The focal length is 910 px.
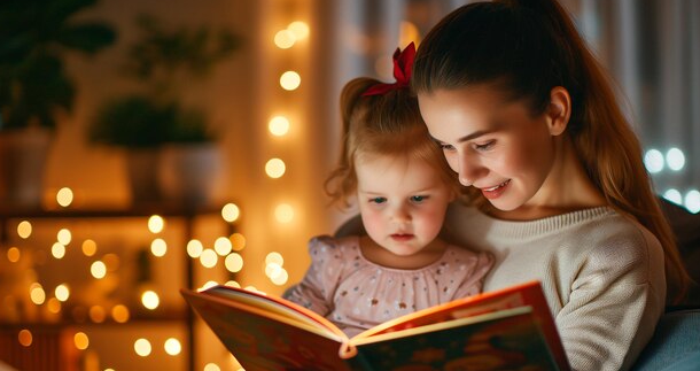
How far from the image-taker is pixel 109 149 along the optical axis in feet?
11.1

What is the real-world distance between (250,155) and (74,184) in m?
0.71

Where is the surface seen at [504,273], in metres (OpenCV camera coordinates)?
(0.24, 0.14, 1.42)

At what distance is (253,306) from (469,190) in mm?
493

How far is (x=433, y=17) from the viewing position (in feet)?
10.5

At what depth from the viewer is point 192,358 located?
2932 mm

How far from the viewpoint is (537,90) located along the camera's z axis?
4.01 ft

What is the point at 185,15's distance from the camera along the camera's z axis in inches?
133

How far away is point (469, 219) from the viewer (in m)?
1.54

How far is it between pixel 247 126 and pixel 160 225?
473 mm

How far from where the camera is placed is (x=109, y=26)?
305cm

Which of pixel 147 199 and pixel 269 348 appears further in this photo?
pixel 147 199

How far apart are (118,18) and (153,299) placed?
107cm

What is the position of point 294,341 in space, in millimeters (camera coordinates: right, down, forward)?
(-70, 198, 1149)

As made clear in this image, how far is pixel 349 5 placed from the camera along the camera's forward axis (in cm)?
318

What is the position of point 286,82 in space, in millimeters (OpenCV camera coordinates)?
(-227, -369, 3238)

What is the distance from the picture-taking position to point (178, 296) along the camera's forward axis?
134 inches

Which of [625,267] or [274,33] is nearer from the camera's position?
[625,267]

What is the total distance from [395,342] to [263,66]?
230 centimetres

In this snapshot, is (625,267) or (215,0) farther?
(215,0)

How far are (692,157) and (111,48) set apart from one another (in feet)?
7.06
